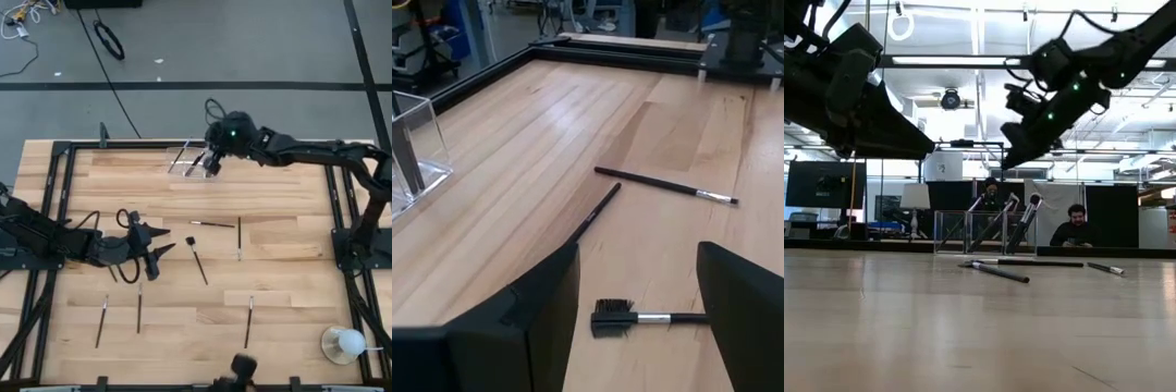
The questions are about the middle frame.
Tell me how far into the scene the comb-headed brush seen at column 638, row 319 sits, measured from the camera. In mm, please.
About 222 mm
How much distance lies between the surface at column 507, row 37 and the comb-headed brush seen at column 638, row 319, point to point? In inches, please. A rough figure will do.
About 145 in
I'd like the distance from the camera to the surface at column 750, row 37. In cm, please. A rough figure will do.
About 50 cm
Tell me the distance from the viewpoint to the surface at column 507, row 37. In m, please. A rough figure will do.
About 3.43 m
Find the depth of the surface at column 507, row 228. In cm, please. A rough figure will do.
About 30 cm
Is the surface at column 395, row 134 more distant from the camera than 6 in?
Yes
